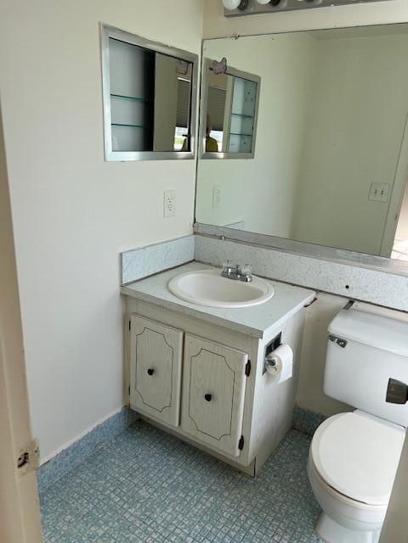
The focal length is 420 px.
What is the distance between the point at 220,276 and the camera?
209 cm

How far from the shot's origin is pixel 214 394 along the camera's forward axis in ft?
5.83

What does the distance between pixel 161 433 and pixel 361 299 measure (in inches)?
46.6

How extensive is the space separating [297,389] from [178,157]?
1.32 meters

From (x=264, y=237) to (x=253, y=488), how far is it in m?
1.15

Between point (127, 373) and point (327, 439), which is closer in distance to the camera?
point (327, 439)

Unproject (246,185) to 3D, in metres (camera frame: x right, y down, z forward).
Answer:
(0.23, -0.46, 2.26)

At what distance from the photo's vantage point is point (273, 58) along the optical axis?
6.55 ft

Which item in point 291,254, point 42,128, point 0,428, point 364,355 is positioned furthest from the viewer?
point 291,254

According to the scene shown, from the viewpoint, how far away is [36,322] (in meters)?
1.59

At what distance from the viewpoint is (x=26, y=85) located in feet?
4.47

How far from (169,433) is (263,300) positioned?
0.86m

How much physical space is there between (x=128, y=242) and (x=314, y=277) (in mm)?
872

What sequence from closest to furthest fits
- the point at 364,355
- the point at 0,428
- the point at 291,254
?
1. the point at 0,428
2. the point at 364,355
3. the point at 291,254

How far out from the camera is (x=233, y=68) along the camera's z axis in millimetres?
2096

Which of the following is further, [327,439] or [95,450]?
[95,450]

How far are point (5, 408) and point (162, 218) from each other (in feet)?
5.17

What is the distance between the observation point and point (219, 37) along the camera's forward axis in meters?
2.01

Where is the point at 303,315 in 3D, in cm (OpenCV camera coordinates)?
(48, 21, 202)

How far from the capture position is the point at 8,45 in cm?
129

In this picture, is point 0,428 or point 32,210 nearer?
point 0,428

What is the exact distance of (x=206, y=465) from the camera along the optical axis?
6.39ft

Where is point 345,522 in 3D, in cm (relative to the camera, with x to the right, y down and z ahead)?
(48, 84, 142)
